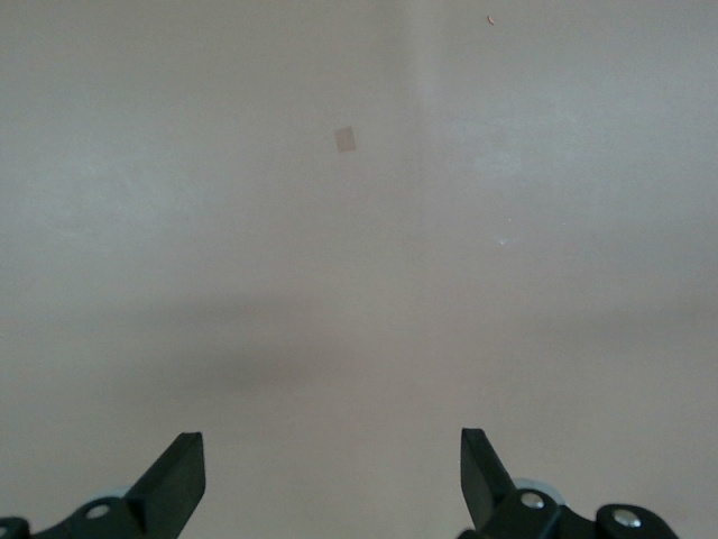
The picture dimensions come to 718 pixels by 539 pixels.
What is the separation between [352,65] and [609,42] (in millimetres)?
320

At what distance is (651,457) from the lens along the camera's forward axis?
0.613 metres

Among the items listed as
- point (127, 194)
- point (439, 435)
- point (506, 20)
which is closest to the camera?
point (506, 20)

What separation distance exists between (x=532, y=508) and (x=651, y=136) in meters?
0.600

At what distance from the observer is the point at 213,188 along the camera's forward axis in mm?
573

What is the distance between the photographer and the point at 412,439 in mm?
619

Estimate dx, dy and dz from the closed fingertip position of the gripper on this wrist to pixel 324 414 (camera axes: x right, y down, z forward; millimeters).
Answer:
(-43, 137, 452)

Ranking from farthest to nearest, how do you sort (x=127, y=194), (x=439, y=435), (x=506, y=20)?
(x=439, y=435) → (x=127, y=194) → (x=506, y=20)

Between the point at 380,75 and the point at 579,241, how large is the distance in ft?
1.103

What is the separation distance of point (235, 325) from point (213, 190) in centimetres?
18.4

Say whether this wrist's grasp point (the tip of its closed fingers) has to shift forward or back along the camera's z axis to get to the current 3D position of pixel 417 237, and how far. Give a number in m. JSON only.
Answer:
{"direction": "forward", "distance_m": 0.412}

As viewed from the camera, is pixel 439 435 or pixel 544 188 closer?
pixel 544 188

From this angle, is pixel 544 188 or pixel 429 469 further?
pixel 429 469

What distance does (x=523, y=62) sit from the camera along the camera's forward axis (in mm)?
540

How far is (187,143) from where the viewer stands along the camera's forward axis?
22.26 inches

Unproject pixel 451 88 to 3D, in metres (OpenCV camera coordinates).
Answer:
(0.113, -0.235, 0.547)

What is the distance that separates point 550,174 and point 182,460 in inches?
21.79

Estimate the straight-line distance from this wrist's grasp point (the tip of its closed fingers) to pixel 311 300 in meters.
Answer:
0.433

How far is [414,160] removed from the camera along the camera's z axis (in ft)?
1.842

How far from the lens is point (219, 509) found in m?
0.643

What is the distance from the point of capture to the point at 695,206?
0.561m

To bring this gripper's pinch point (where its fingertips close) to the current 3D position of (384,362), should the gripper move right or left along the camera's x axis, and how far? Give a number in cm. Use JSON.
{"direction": "right", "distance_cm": 4.0}

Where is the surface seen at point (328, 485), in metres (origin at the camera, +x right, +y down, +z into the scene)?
(-0.050, 0.309, 0.633)

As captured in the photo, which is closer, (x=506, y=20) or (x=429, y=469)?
(x=506, y=20)

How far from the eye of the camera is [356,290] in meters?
0.589

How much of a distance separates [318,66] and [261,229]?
0.219 metres

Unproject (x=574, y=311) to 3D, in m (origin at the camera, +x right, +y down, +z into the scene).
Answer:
(0.287, 0.050, 0.585)
